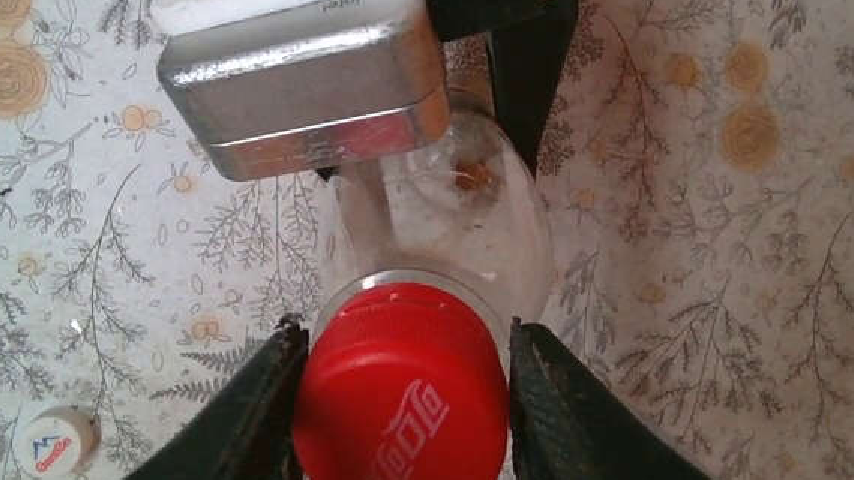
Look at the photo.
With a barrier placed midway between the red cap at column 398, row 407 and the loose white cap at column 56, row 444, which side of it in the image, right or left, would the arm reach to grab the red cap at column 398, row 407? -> right
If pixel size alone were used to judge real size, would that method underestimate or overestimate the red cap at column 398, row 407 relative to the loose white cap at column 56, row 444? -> overestimate
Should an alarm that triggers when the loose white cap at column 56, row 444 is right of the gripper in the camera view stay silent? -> yes
